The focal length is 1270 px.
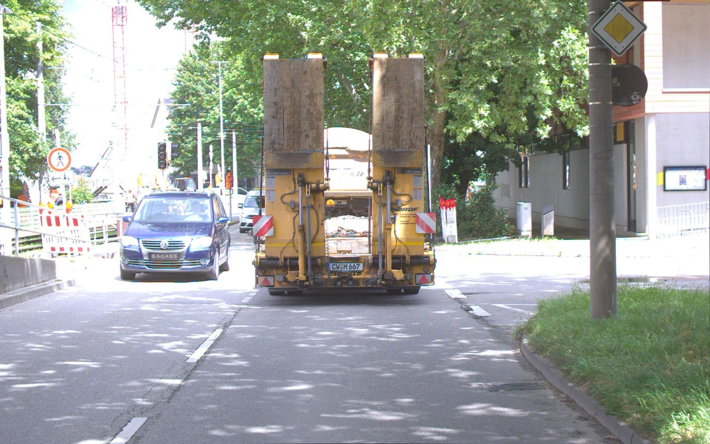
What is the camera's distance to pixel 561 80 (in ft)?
111

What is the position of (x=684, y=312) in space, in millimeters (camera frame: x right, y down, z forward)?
(3437, 973, 13121)

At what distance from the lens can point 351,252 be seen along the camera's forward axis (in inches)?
702

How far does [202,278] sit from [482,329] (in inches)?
399

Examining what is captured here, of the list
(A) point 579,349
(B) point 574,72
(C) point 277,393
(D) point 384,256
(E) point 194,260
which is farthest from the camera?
(B) point 574,72

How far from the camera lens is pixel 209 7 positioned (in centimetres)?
4000

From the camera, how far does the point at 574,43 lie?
33.7 metres

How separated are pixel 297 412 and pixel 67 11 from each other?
180 feet

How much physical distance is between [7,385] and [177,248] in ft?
41.8

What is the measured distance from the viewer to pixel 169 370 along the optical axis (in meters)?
11.3

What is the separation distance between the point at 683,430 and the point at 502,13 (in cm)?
3102

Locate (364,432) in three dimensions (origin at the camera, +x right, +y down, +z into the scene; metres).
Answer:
(0.08, 1.40, 8.31)

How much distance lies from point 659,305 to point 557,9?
20.4 m

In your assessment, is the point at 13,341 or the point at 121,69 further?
the point at 121,69

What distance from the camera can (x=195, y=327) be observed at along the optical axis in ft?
49.3

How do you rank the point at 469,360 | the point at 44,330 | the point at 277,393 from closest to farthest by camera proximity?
1. the point at 277,393
2. the point at 469,360
3. the point at 44,330

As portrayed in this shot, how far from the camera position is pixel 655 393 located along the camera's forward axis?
27.1ft

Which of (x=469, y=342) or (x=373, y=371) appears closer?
(x=373, y=371)

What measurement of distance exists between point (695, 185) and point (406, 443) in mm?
32995

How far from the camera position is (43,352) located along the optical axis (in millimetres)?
12509

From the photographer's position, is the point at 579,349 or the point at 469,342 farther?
the point at 469,342

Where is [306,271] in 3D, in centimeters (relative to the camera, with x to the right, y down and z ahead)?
(-63, 73, 1747)

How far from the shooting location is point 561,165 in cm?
5501
